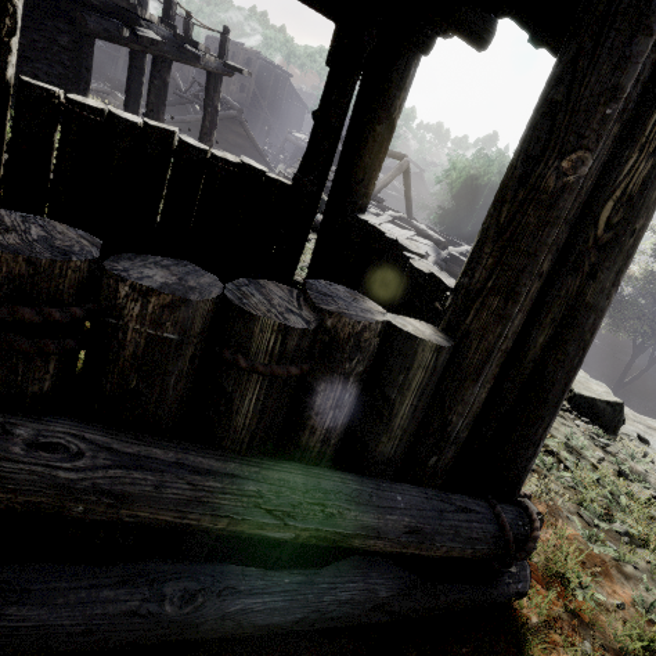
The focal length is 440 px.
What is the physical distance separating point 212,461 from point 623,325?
33.1m

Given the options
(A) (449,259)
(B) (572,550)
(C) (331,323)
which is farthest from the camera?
(A) (449,259)

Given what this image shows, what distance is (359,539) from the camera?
4.60 feet

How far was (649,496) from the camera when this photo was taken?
3.43 m

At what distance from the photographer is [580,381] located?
5.41m

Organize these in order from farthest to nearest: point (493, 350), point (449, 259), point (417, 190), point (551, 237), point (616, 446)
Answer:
point (417, 190)
point (449, 259)
point (616, 446)
point (493, 350)
point (551, 237)

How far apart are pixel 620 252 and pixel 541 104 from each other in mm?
635

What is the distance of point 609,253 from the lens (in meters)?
1.61

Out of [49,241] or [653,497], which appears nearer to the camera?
[49,241]

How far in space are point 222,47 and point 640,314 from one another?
25.5 metres

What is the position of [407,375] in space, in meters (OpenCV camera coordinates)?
(0.27, 0.16, 1.45)

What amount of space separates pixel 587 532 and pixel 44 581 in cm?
295

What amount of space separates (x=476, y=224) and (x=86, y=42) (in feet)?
97.5

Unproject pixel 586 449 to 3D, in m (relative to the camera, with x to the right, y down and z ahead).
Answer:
(2.39, 1.12, 3.88)

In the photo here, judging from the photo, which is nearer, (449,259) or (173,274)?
(173,274)

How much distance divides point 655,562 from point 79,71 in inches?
547

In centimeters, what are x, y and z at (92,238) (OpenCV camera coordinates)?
(-59, -22, 118)

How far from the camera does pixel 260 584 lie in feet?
4.66

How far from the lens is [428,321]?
8.85 feet

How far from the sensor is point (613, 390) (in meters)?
29.7

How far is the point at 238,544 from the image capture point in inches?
58.8

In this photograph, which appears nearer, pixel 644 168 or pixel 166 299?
pixel 166 299

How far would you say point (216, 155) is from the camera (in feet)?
13.6
